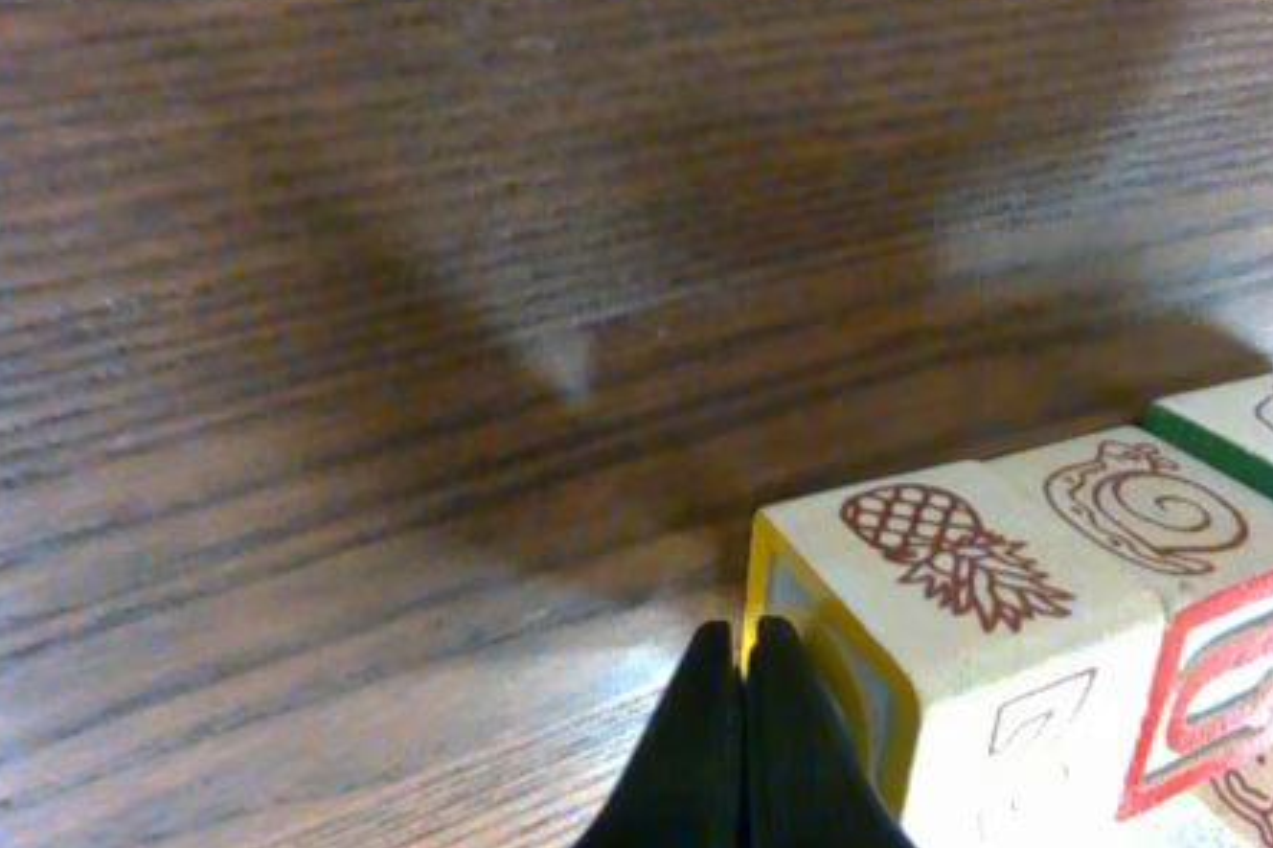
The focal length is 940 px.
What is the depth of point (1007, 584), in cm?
8.9
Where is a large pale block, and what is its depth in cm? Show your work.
Pixel: (1162, 521)
Endpoints: (1139, 430), (1255, 749)
Size in pixels = √((1255 - 1139)² + (749 - 430)²) = 339 px
Actual size ≈ 4.0 cm
Distance from the camera = focal length × actual size / size in pixels = 940 × 4.0 / 339 = 11.1 cm
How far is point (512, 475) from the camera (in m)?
0.086
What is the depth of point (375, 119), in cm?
7.0
